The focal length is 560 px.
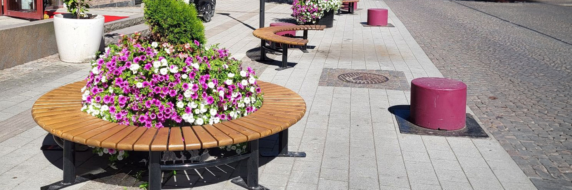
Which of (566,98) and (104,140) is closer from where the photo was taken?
(104,140)

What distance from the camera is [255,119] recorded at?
431 centimetres

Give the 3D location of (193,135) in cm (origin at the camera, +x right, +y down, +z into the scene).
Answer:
(-64, 28, 392)

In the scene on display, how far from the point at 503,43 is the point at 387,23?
4.03 meters

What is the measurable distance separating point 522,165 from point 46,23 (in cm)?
762

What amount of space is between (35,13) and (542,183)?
1023cm

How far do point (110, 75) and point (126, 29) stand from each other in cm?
824

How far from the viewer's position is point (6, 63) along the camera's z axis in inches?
329

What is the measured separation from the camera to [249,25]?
1555 centimetres

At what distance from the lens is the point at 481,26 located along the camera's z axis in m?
17.0

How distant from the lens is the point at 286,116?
439 centimetres

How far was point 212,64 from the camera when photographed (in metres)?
4.43

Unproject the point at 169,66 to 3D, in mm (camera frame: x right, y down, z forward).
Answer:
(-879, -212, 4266)

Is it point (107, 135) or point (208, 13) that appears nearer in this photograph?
point (107, 135)

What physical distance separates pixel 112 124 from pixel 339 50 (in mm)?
7912

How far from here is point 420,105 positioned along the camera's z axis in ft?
19.7

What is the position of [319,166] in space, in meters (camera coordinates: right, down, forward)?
(0.28, 0.61, 4.85)

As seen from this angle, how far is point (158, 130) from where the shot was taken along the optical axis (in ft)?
13.2

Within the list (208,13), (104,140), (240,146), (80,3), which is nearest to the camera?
(104,140)

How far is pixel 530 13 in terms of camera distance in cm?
2152

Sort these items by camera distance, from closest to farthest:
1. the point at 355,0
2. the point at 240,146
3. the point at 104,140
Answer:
the point at 104,140, the point at 240,146, the point at 355,0

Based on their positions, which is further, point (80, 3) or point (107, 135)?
point (80, 3)

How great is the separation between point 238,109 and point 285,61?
4941 mm
